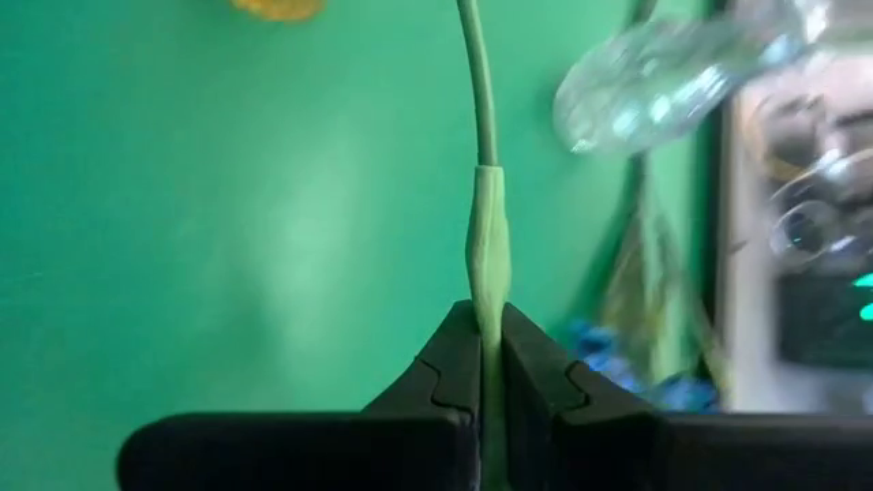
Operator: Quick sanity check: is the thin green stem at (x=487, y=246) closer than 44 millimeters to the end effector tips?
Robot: yes
